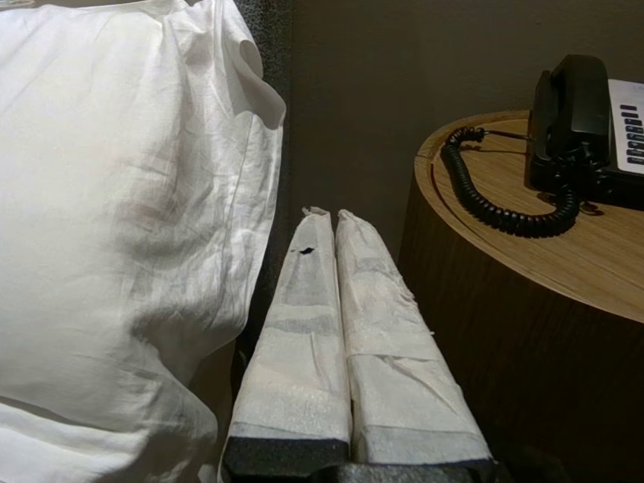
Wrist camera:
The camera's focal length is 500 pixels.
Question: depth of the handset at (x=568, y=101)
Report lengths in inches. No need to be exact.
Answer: 19 in.

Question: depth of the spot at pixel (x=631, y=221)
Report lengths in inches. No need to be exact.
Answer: 17 in.

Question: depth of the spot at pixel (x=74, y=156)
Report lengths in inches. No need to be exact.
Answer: 12 in.

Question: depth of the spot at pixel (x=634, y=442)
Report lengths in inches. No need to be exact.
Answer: 15 in.

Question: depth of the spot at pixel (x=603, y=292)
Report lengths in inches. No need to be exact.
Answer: 14 in.

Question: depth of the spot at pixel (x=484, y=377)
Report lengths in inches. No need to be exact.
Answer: 17 in.

